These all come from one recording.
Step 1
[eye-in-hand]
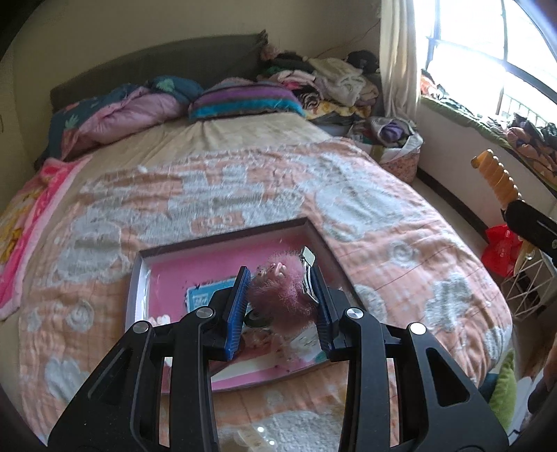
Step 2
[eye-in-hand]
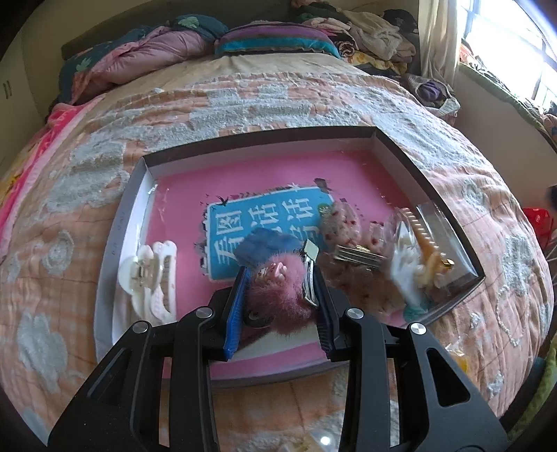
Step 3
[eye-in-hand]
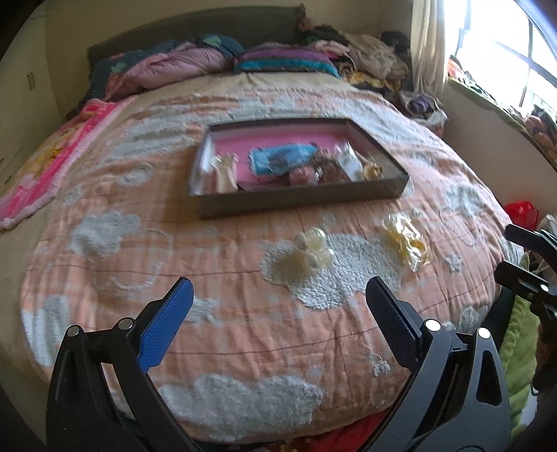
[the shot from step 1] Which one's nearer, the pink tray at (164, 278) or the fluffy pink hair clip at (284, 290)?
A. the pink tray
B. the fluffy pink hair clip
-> B
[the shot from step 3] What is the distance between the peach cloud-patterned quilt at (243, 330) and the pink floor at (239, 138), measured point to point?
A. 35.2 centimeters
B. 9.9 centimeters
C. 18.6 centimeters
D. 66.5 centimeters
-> A
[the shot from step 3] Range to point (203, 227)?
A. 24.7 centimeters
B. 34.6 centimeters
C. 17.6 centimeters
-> A
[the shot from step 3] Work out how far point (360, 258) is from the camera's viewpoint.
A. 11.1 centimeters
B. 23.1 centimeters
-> B
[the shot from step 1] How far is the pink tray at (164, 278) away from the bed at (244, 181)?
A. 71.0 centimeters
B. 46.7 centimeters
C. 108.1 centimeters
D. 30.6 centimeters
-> D
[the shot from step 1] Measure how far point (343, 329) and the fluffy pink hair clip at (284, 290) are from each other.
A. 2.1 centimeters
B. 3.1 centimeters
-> B
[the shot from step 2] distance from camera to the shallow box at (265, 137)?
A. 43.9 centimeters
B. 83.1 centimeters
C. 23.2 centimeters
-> C
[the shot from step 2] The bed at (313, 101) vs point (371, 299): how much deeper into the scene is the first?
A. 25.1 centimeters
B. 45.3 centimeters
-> A
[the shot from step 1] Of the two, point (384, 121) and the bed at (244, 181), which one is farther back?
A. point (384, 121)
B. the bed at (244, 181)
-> A
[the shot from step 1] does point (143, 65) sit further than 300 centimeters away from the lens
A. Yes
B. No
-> B
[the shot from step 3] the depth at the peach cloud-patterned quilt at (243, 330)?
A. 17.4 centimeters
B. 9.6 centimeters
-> A
